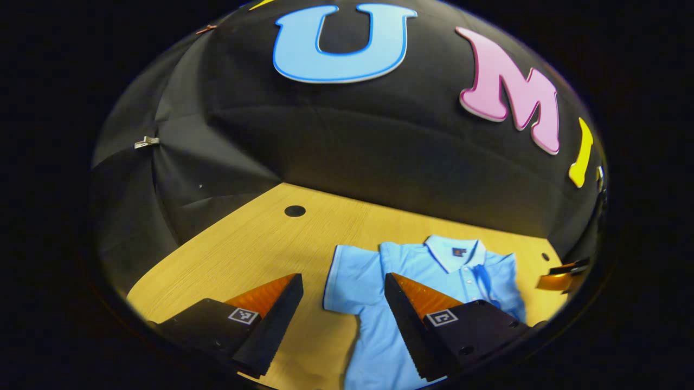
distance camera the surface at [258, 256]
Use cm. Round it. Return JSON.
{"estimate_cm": 26}

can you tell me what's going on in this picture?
a fisheye view shows a gripper's two jaws over a light wooden table with a light blue polo shirt laid on it, in front of a black backdrop with big colourful letters.

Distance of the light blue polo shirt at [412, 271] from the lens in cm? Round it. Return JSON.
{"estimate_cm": 28}

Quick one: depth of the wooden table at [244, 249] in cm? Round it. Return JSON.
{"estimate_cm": 27}

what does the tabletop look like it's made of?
it looks like light-coloured wood or a wood-look laminate.

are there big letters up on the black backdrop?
yes, colourful ones

